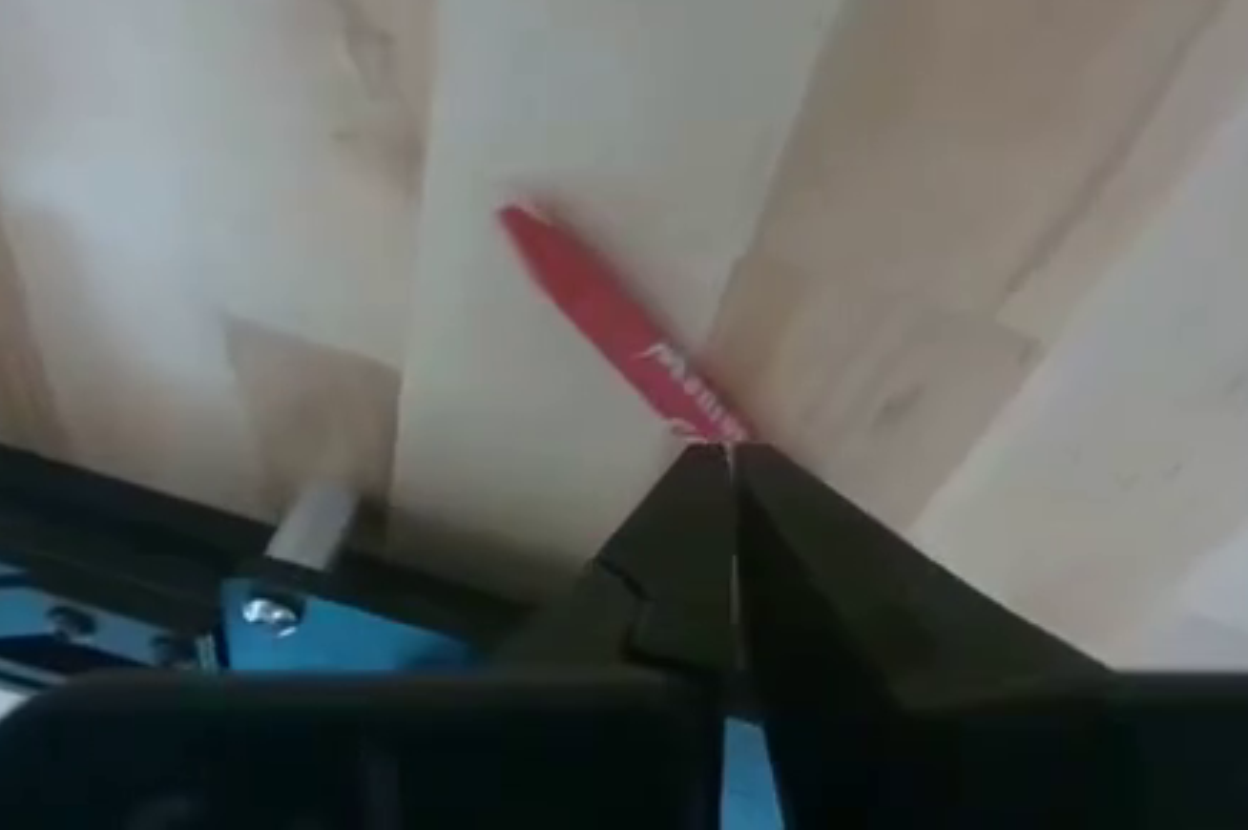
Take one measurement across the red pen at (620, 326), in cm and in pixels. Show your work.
Actual size: about 1.0 cm
Edges: (596, 350), (646, 303)
Apparent size = sqrt((646 - 596)^2 + (350 - 303)^2) = 69 px
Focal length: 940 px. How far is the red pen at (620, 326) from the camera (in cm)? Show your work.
Distance from the camera = focal length * actual size / apparent size = 940 * 1.0 / 69 = 13.6 cm
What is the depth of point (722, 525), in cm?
8.4
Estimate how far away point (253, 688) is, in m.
0.04
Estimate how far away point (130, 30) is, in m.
0.12
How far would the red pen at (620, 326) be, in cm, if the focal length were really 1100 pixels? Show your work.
Distance from the camera = focal length * actual size / apparent size = 1100 * 1.0 / 69 = 15.9 cm
